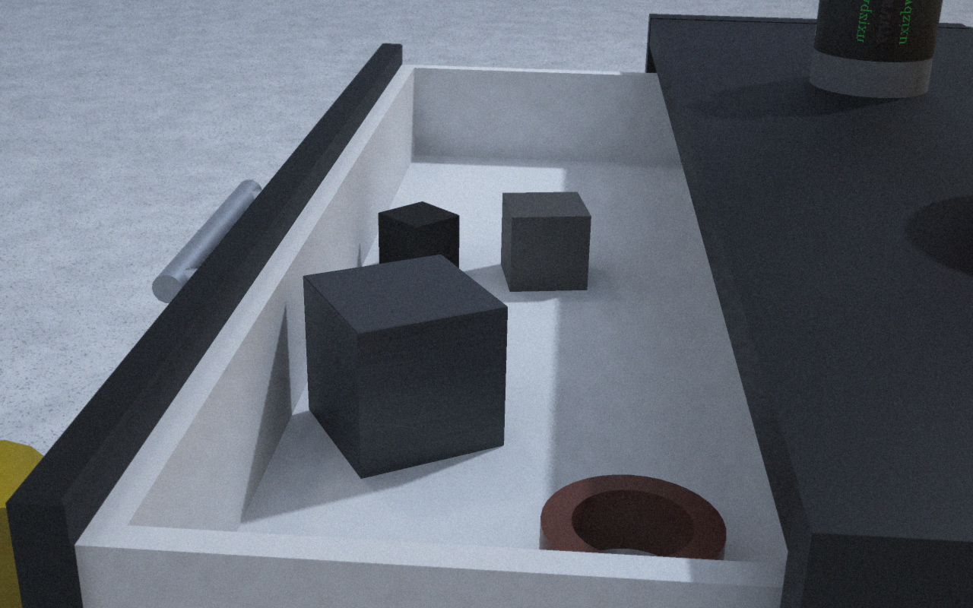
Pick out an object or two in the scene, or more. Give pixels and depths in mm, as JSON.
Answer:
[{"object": "block", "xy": [418, 233], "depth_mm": 503}]

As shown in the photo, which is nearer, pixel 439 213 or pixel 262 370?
pixel 262 370

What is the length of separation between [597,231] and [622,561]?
0.348m

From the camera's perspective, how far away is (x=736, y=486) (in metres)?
0.363

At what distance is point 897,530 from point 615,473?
6.76 inches

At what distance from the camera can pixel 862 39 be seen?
49.2 cm

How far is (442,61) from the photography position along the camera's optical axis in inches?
103.60

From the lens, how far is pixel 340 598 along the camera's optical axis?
24.1cm

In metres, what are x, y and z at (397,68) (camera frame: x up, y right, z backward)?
(0.132, -0.049, -0.664)

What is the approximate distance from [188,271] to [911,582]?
29.1 centimetres

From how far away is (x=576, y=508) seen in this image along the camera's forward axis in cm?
31.6

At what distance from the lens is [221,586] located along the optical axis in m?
0.242

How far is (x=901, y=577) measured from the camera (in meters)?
0.201

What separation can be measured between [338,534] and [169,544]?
0.097 meters

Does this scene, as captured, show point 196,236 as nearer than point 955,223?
No

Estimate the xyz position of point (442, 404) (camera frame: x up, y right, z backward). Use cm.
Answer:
(-3.1, -1.3, -36.6)

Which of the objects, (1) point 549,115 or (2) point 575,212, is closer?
(2) point 575,212

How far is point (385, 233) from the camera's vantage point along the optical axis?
0.517 meters
